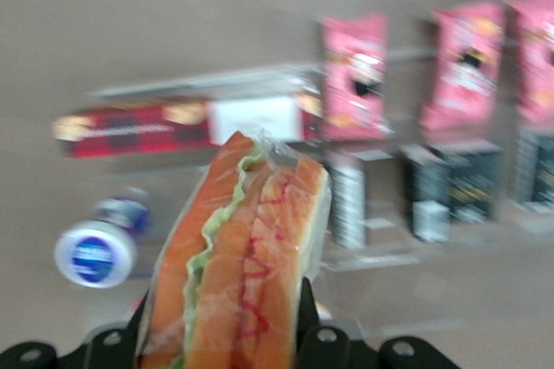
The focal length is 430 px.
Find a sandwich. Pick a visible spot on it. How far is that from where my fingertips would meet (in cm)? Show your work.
Where the fingertips would meet: at (234, 296), depth: about 15.5 cm
Sandwich: at (217, 329), depth: about 12.0 cm
Ahead = object depth - fingertip depth = 12.0 - 15.5 = -3.5 cm
Right of the fingertips: about -0.2 cm
Down from the fingertips: about -0.3 cm
Straight-line distance = sqrt(ahead^2 + right^2 + down^2) = sqrt((-3.5)^2 + (-0.2)^2 + (-0.3)^2) = 3.5 cm
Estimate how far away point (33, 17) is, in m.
0.481
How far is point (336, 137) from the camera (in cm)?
44.6
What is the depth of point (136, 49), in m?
0.485
